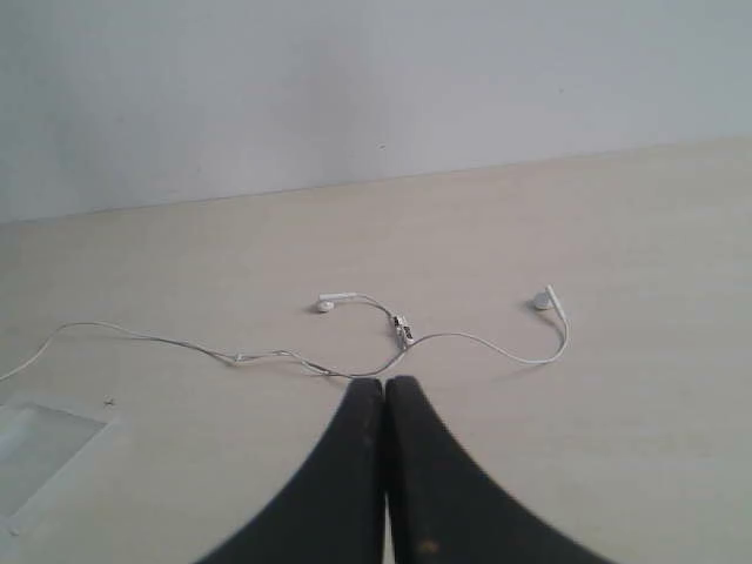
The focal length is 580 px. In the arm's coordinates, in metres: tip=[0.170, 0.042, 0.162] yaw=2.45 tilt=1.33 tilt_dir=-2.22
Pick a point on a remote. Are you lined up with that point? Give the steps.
Remote: pixel (405, 330)
Spot straight below the gripper: below the picture
Offset right in the picture ≈ -0.008 m
Offset up in the picture ≈ 0.281 m
Picture right, in the arm's axes = (cos(yaw), sin(yaw)) = (cos(2.45), sin(2.45)) = (-0.770, 0.638)
Picture up, in the arm's axes = (-sin(yaw), cos(yaw)) = (-0.638, -0.770)
Move = offset right · picture right + offset up · picture up = -0.008 · (-0.770, 0.638) + 0.281 · (-0.638, -0.770) = (-0.173, -0.221) m
Target = tip + move = (0.170, 0.042) + (-0.173, -0.221) = (-0.003, -0.179) m
Distance to move = √((-0.173)² + (-0.221)²) = 0.281 m
Lined up (within 0.02 m)? 0.281 ≥ 0.02, so no
